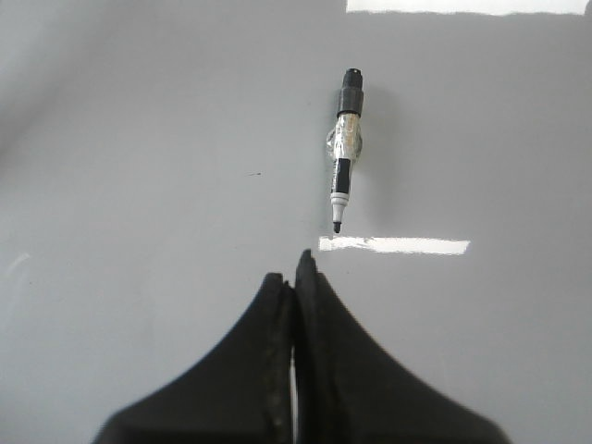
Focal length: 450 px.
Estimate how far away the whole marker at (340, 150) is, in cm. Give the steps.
Real size ~ 2.8 cm
Edge pixels: (327, 150), (360, 151)
Apparent size = sqrt((360 - 327)**2 + (151 - 150)**2) = 33 px
Depth = focal length * real size / apparent size = 450 * 2.8 / 33 = 38.2 cm
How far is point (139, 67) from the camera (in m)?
0.397
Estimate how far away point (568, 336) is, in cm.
35.8
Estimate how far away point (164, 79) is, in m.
0.395
